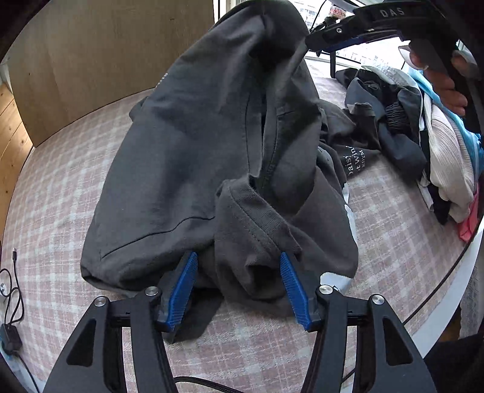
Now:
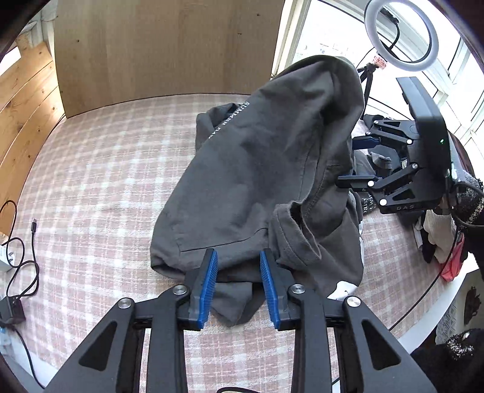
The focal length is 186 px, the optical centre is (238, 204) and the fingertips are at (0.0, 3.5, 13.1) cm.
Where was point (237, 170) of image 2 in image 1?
[163, 148]
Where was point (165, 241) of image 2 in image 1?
[91, 249]
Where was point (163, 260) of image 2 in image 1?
[88, 270]
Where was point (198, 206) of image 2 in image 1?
[121, 201]
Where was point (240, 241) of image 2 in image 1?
[166, 235]
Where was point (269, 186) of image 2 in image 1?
[204, 159]
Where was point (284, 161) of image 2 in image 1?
[219, 124]
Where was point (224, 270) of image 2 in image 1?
[153, 273]
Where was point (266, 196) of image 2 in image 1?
[200, 171]
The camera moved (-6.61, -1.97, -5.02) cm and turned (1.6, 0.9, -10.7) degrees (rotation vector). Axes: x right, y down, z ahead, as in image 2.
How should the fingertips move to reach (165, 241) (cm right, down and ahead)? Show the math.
Same point in image 1: (91, 249)
Lens distortion: too large to triangulate
Estimated depth: about 18.2 cm
Right of the camera: about -7.6 cm
Down from the camera: about 3.9 cm
From the fingertips = (right, down, depth) - fingertips = (-7.6, 3.9, 18.2) - (0.0, 3.5, 13.1) = (-7.6, 0.4, 5.1) cm
Would closing now pinch that exact spot? no
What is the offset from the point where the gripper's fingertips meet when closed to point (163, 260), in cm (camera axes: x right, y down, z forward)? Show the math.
Same point in image 1: (88, 270)
Lens distortion: too large to triangulate
Estimated depth: about 17.6 cm
Right of the camera: about -7.7 cm
Down from the camera: about 5.8 cm
From the fingertips = (right, down, depth) - fingertips = (-7.7, 5.8, 17.6) - (0.0, 3.5, 13.1) = (-7.7, 2.3, 4.5) cm
Would closing now pinch that exact spot? no
